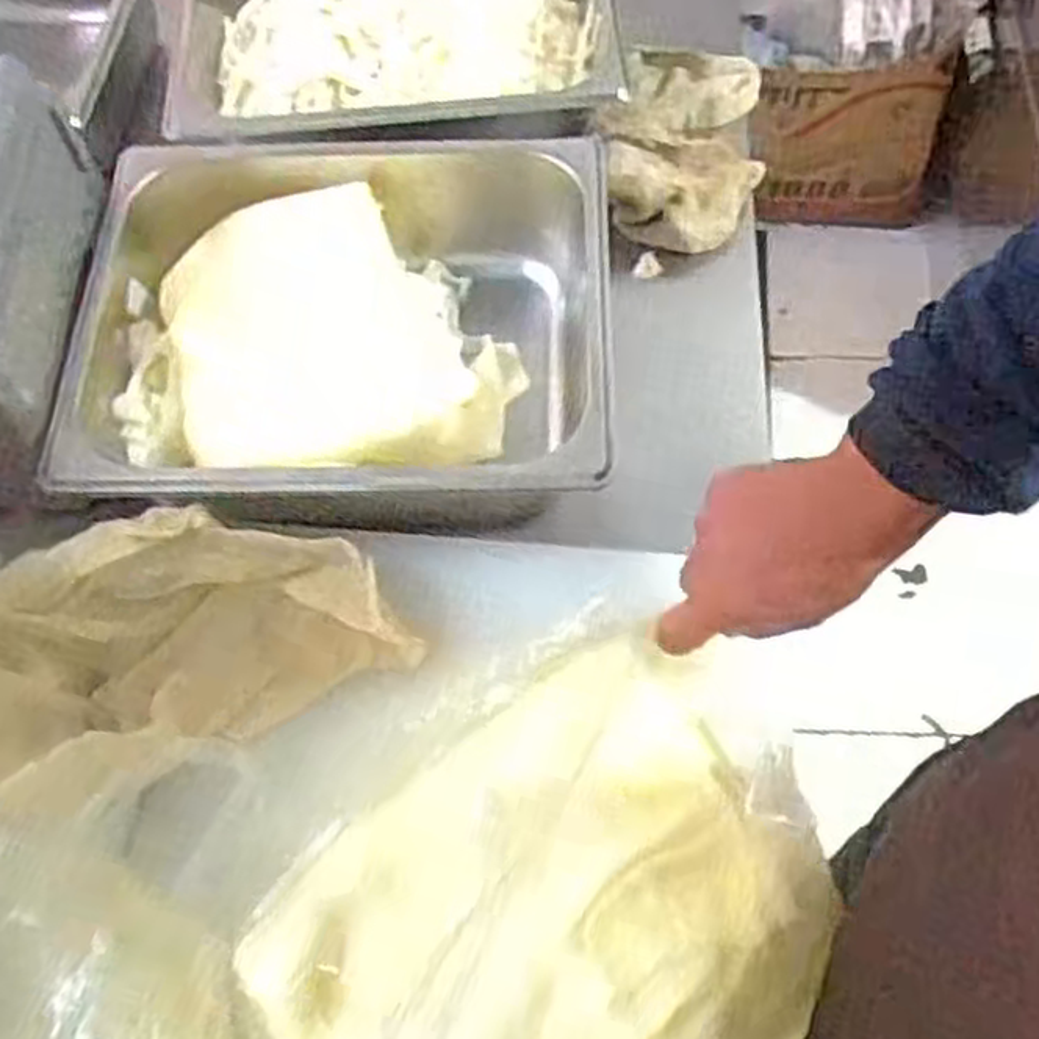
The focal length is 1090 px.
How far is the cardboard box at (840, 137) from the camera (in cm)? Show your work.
Edge pixels: (748, 135), (936, 135)
Physical size ≈ 26.7 cm
Size in the image = 936 - 748 = 188 px
Depth = focal length * physical size / size in the image = 1090 * 26.7 / 188 = 154.8 cm
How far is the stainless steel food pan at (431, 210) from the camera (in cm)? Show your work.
Edge pixels: (71, 332), (612, 321)
Physical size ≈ 36.2 cm
Size in the image = sqrt((612 - 71)^2 + (332 - 321)^2) = 541 px
Depth = focal length * physical size / size in the image = 1090 * 36.2 / 541 = 72.9 cm
